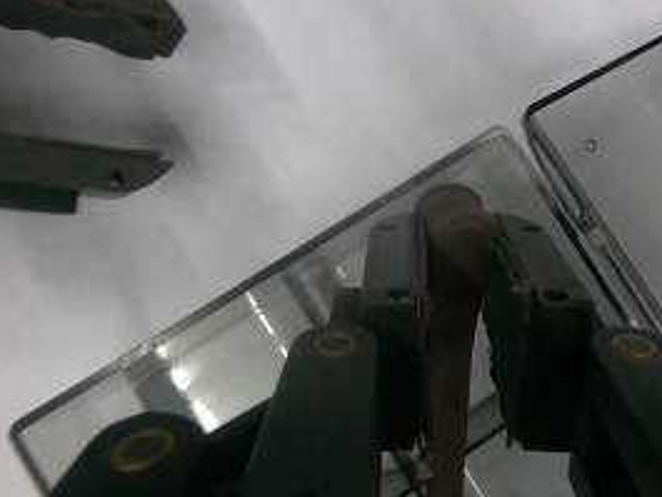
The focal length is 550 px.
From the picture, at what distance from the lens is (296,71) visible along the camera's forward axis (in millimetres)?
169

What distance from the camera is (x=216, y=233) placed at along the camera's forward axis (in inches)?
6.53

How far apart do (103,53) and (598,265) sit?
15.4 centimetres

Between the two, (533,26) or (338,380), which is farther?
(533,26)

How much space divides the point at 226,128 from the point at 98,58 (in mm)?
44

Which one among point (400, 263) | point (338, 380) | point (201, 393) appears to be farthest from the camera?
point (201, 393)

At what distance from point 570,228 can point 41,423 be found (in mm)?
120

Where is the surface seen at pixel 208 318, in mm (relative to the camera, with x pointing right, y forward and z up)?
(-25, 119, -15)

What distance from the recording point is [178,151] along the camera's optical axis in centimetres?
16.9

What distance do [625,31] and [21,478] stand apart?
0.225m

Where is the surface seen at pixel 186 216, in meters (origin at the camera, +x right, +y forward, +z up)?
(-0.042, 0.167, 0.010)

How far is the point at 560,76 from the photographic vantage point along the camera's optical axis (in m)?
0.163

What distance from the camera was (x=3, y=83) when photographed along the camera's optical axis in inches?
6.85

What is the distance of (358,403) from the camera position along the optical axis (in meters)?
0.060

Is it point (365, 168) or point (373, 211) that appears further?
point (365, 168)

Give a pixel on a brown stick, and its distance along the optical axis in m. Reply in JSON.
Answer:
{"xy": [445, 350], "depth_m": 0.101}

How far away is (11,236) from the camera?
17.0cm

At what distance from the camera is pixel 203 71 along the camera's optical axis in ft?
0.559
